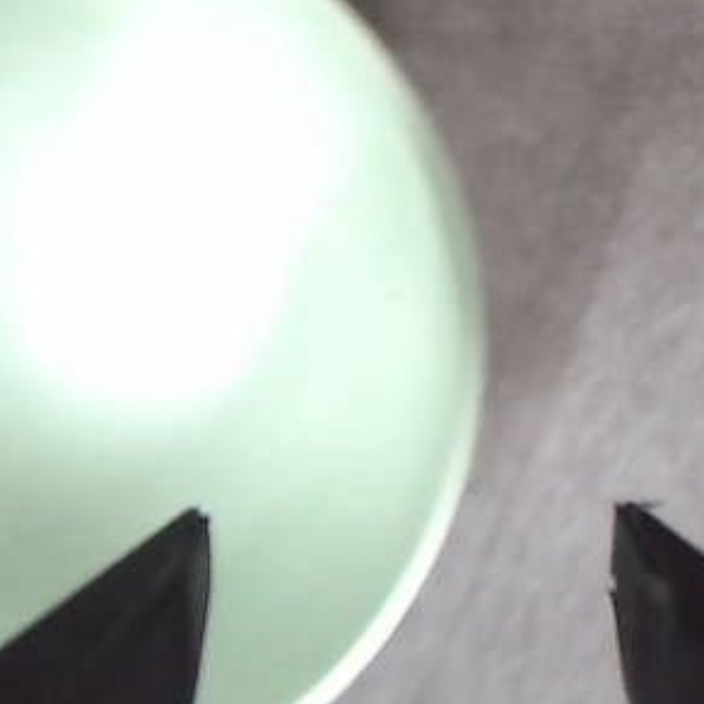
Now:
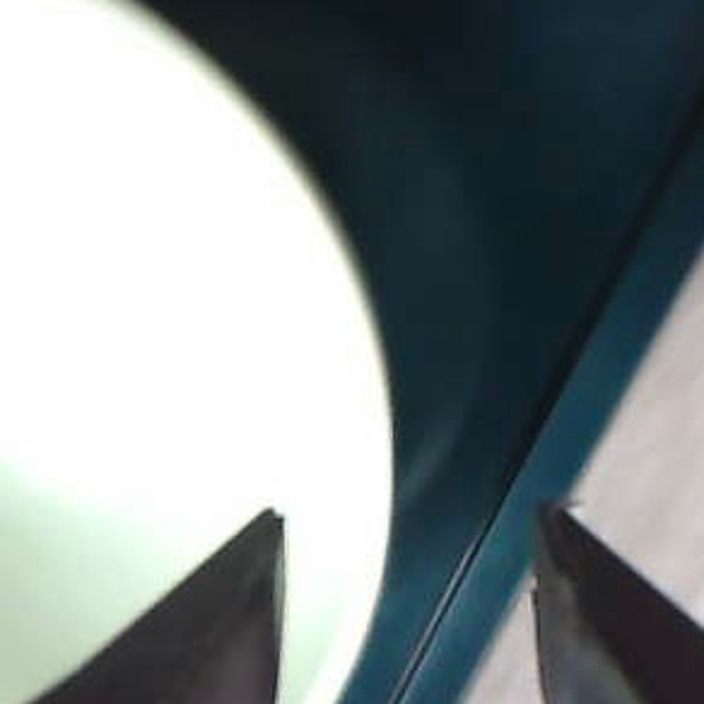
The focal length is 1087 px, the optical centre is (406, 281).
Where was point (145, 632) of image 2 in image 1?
on the gripper
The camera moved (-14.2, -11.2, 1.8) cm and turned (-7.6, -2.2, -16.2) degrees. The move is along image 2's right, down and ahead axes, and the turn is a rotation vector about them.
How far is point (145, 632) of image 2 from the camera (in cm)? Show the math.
Same point in image 1: it moves with the camera, so can't triangulate
Depth ≈ 9.4 cm
